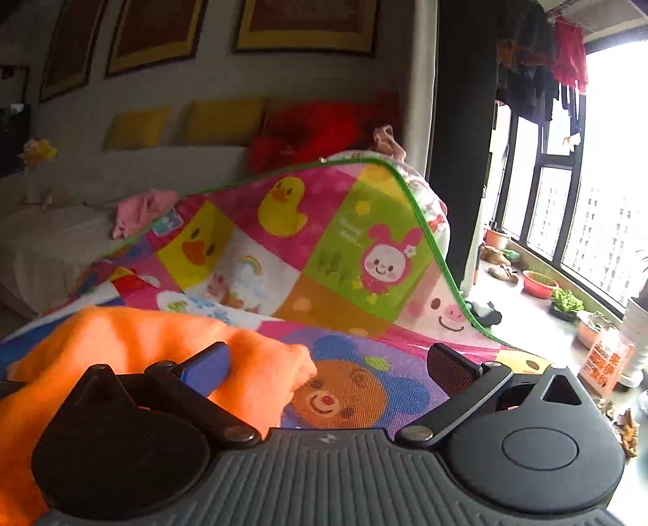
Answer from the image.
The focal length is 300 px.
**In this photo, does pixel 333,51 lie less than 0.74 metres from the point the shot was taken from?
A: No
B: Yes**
A

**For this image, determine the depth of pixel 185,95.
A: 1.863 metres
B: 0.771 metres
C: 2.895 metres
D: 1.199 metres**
D

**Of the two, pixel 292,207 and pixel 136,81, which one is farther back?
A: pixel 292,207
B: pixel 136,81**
B

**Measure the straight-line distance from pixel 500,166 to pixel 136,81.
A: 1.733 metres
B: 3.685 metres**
B

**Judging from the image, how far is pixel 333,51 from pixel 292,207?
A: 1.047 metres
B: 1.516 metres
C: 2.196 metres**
A

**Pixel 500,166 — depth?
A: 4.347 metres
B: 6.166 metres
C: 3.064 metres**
C

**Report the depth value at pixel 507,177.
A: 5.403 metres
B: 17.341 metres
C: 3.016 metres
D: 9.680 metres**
C

